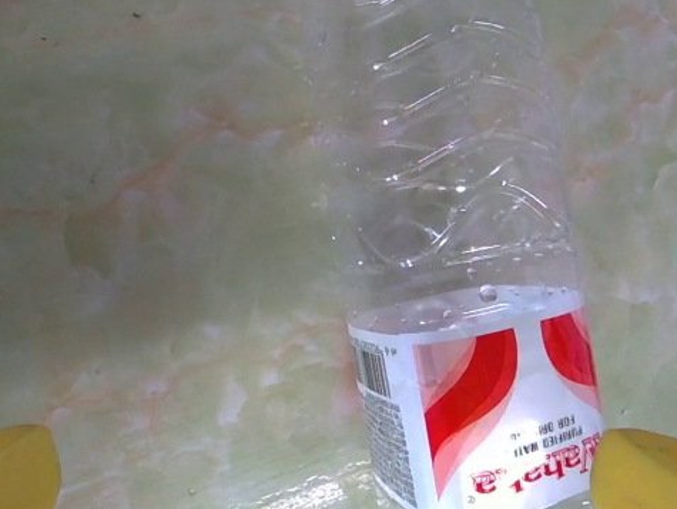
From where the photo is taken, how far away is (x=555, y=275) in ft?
0.717

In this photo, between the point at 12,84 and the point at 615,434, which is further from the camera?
the point at 12,84

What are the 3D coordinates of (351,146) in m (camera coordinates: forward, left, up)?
(0.192, -0.004, 0.037)

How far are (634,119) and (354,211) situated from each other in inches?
5.26

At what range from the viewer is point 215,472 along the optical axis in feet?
0.564

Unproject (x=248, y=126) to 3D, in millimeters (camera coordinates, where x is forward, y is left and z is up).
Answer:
(180, 29, 41)

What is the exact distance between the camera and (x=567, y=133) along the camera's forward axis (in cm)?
22.4

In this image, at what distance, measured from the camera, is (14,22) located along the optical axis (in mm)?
157

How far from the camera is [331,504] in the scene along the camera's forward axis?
184mm

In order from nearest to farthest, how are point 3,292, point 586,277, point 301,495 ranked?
point 3,292 < point 301,495 < point 586,277

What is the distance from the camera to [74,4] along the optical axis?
16.3 cm

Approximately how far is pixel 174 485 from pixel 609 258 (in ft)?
0.599

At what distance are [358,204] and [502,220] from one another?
0.058 meters

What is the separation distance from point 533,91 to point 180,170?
13.9cm

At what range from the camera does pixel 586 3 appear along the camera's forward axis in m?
0.230

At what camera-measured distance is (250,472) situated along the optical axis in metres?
0.176

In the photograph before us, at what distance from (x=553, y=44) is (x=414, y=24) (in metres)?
0.062

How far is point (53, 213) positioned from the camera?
0.159 m

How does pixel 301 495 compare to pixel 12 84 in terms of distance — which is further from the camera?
pixel 301 495

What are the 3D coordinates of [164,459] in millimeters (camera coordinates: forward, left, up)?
(167, 52, -62)

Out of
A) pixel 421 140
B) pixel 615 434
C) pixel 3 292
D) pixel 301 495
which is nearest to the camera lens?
pixel 615 434

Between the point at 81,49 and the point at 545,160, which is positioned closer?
the point at 81,49

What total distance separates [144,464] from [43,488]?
3.16 inches
